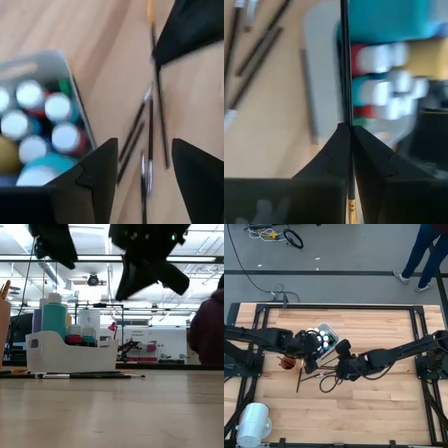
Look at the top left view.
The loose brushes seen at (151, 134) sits 211 mm from the gripper's fingertips.
